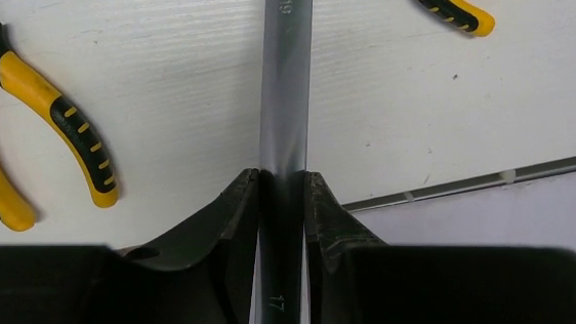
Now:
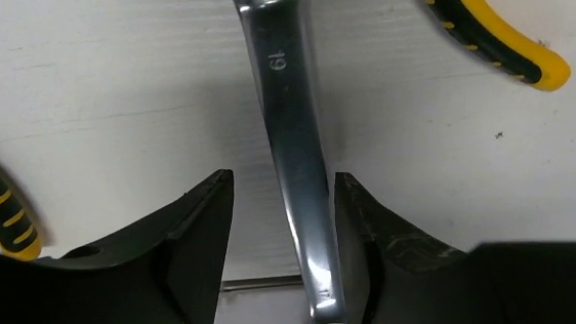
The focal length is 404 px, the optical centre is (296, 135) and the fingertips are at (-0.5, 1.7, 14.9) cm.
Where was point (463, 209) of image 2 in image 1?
[437, 138]
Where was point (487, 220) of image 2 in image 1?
[453, 147]
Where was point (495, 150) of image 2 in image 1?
[452, 88]
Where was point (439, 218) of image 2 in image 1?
[420, 148]
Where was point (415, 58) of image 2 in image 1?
[397, 23]
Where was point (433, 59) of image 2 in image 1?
[409, 23]
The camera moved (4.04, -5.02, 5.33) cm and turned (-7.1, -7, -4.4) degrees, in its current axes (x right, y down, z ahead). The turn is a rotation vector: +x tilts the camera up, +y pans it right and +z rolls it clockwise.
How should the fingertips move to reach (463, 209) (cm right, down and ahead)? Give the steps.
Match in image 1: (437, 138)
Lens distortion: small
Without the rotation = (437, 138) rotated by (7.1, 7, 4.4) degrees = (497, 100)
Parallax in y = 100 − 209 = -109 px
Pixels from centre = 100 − 135 = -35 px
Depth = (focal length × move down − pixels from centre × move ahead) ÷ parallax = (404 × (-5.02) − (-35) × 5.33) ÷ (-109) = (-2028.08 − (-186.55)) ÷ (-109) = -1841.53 ÷ (-109) = 16.9 cm
Right of the camera = (x − centre x) × depth ÷ focal length = (463 − 296) × 16.9 ÷ 404 = 7.0 cm
Down from the camera = (y − centre y) × depth ÷ focal length = (209 − 135) × 16.9 ÷ 404 = 3.1 cm
Offset = (right, down, depth) − fingertips = (7.0, 3.1, 16.9) − (-0.5, 1.7, 14.9) = (7.5, 1.4, 2.0) cm
Would the fingertips close on that exact spot? no
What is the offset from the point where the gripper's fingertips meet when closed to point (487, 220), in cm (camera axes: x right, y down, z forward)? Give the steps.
Match in image 1: (453, 147)
Lens distortion: small
Without the rotation = (453, 147) rotated by (7.1, 7, 4.4) degrees = (514, 111)
Parallax in y = 111 − 220 = -109 px
Pixels from centre = 111 − 135 = -24 px
Depth = (focal length × move down − pixels from centre × move ahead) ÷ parallax = (404 × (-5.02) − (-24) × 5.33) ÷ (-109) = (-2028.08 − (-127.92)) ÷ (-109) = -1900.16 ÷ (-109) = 17.4 cm
Right of the camera = (x − centre x) × depth ÷ focal length = (487 − 296) × 17.4 ÷ 404 = 8.2 cm
Down from the camera = (y − centre y) × depth ÷ focal length = (220 − 135) × 17.4 ÷ 404 = 3.7 cm
Offset = (right, down, depth) − fingertips = (8.2, 3.7, 17.4) − (-0.5, 1.7, 14.9) = (8.7, 2.0, 2.5) cm
Would the fingertips close on that exact spot? no
